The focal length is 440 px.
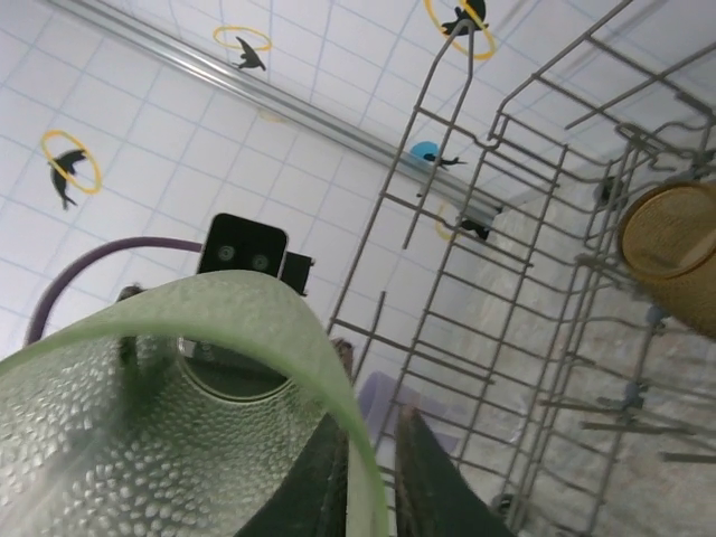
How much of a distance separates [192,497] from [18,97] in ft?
2.587

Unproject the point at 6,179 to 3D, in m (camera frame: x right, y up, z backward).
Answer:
(-0.536, 0.135, -0.651)

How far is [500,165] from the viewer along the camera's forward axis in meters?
0.679

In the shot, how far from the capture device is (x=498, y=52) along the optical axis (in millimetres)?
468

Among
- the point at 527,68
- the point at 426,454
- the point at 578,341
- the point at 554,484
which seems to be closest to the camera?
the point at 426,454

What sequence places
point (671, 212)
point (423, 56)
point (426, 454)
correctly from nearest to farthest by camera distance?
1. point (426, 454)
2. point (671, 212)
3. point (423, 56)

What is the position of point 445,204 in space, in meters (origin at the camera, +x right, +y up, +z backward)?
(0.153, 0.119, -0.804)

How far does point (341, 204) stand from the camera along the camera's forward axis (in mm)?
765

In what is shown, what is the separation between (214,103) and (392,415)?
0.570 m

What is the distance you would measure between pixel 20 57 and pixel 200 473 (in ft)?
2.669

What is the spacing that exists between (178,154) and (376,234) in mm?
354

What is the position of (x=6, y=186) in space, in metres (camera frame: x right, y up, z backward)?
(-0.536, 0.125, -0.651)

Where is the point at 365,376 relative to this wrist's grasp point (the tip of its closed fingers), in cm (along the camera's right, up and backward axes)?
(0.3, -14.8, -65.1)

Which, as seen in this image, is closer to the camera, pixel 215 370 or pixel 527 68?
pixel 215 370

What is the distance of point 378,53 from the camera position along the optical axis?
0.545 m

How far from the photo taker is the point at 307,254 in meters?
0.745

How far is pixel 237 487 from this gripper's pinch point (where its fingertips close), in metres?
0.064

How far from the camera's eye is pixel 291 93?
72.4cm

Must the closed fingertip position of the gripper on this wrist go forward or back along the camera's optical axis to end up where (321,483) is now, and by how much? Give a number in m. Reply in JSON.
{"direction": "back", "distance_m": 0.033}

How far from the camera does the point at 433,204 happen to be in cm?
79.9

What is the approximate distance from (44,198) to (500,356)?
2.316ft

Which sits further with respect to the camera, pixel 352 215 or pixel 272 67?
pixel 352 215

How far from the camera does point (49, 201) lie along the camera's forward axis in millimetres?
662

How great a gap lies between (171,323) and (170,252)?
0.679 m

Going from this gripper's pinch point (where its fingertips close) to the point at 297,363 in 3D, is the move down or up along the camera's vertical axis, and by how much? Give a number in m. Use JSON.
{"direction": "up", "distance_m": 0.018}

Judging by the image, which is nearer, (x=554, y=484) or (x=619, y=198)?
(x=554, y=484)

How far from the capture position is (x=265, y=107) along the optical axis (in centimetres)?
73.2
